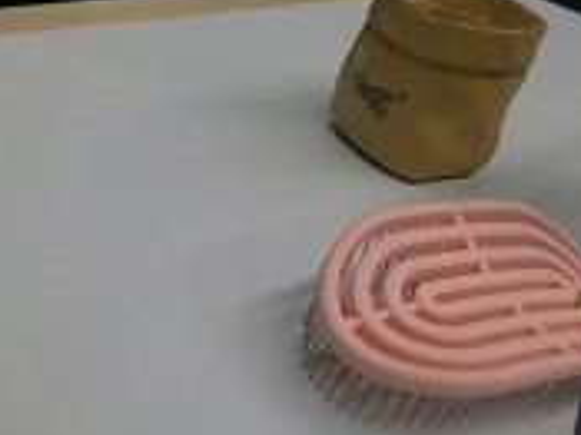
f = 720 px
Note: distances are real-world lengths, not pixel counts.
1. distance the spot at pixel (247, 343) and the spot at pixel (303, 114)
They're about 19.1 centimeters apart.
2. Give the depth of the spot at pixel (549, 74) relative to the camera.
54.6 centimeters or so.
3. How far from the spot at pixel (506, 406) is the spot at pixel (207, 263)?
They're about 11.5 centimeters apart.
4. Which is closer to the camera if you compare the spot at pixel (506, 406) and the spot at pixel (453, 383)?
The spot at pixel (453, 383), I think.
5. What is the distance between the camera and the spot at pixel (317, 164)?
Somewhere near 36.2 centimeters.
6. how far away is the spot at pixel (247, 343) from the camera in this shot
The spot at pixel (247, 343) sits about 24.4 centimeters away.
